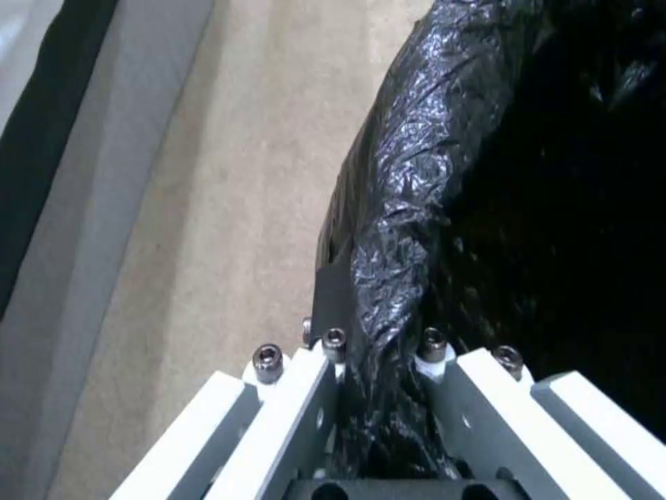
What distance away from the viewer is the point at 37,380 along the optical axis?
431mm

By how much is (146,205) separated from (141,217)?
0.018 meters

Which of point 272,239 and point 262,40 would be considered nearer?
point 272,239

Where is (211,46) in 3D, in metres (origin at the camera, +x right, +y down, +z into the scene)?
(-0.266, -0.334, 0.729)

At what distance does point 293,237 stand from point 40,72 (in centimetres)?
32.5

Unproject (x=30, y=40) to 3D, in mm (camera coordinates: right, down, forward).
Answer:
(-295, -154, 327)

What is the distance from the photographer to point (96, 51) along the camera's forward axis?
43.8 cm

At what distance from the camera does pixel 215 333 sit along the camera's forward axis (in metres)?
0.500

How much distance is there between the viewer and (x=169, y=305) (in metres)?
0.526

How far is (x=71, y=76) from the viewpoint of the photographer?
0.394 meters

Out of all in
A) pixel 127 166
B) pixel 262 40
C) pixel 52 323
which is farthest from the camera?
pixel 262 40

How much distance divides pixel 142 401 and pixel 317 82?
0.491 metres

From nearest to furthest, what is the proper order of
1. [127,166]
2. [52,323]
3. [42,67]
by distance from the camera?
1. [42,67]
2. [52,323]
3. [127,166]

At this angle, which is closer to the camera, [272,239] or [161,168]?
[272,239]

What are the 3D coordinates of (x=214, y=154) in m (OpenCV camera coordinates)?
(-0.220, -0.136, 0.620)

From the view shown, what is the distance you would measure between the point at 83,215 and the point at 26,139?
16.7 cm

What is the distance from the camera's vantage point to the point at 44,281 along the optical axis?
1.425 feet

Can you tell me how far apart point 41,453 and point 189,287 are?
23.8 cm

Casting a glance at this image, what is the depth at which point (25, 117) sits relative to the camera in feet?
1.094

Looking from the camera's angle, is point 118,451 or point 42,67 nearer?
point 42,67

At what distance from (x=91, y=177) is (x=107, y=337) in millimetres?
183

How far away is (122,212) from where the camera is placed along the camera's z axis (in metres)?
0.562

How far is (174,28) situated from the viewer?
650 mm
